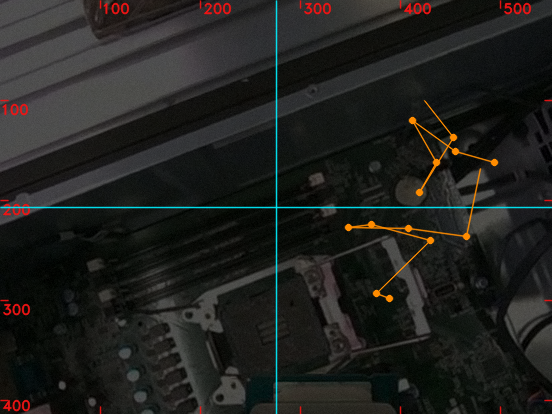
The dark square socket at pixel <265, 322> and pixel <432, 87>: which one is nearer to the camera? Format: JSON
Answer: {"estimate": "pixel <432, 87>"}
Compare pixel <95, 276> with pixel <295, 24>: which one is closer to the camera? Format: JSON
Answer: {"estimate": "pixel <95, 276>"}
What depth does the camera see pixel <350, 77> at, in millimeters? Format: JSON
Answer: {"estimate_mm": 201}
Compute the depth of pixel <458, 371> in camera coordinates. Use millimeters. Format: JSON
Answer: {"estimate_mm": 327}
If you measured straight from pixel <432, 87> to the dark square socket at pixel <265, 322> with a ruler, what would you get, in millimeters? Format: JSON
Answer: {"estimate_mm": 169}
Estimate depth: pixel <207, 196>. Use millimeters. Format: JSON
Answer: {"estimate_mm": 340}
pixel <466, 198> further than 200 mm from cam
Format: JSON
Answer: {"estimate": true}
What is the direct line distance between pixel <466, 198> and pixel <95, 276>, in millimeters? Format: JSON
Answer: {"estimate_mm": 246}
